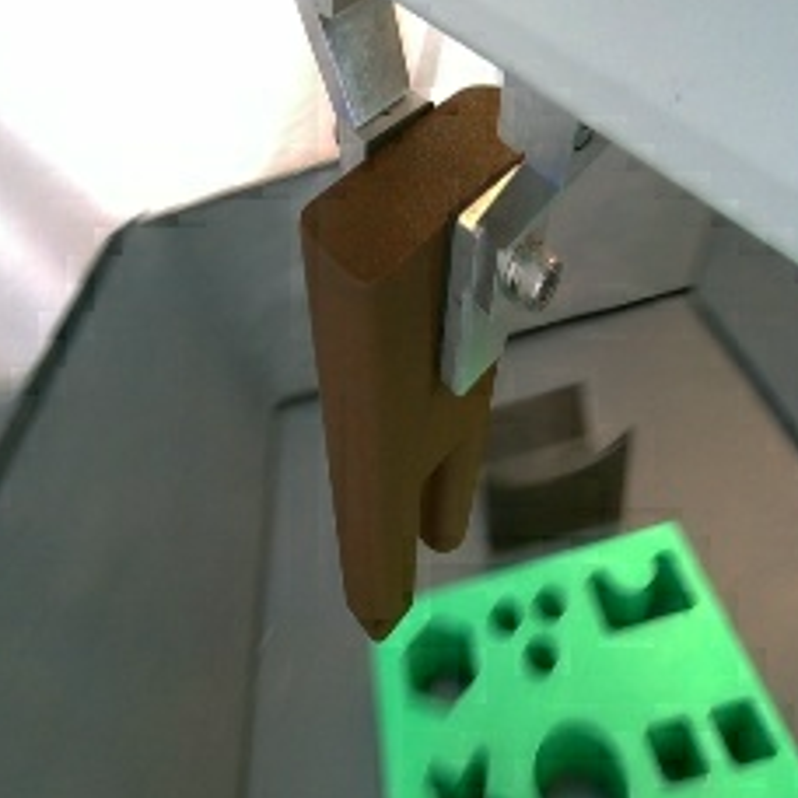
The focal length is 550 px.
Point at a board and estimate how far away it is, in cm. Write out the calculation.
Pixel: (603, 729)
Edges: (379, 696), (771, 696)
Apparent size = 771 - 379 = 392 px
Actual size ~ 23.7 cm
Distance from the camera = focal length * actual size / apparent size = 550 * 23.7 / 392 = 33.3 cm
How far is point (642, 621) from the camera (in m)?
0.392
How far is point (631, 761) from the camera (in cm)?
31.4
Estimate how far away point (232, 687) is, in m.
0.429
